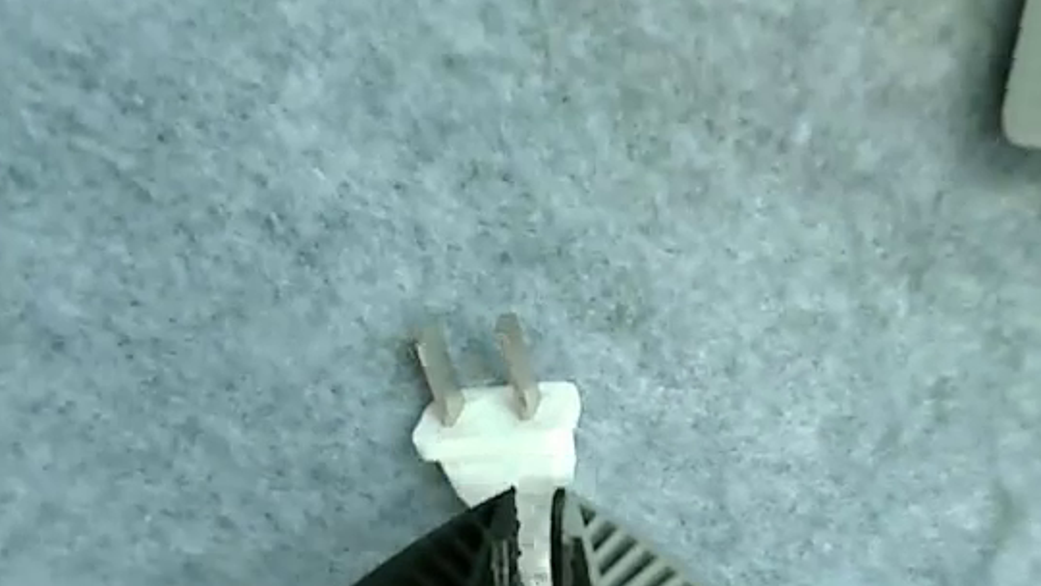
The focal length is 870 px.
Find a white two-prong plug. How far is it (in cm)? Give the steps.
Location: (502, 436)
Endpoints: (422, 458), (574, 461)
Size in the image = sqrt((574 - 422)^2 + (461 - 458)^2) = 152 px
Physical size ≈ 2.4 cm
Depth = focal length * physical size / size in the image = 870 * 2.4 / 152 = 13.7 cm
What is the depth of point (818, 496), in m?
0.149
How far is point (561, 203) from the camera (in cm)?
12.9
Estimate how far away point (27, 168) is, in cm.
12.5
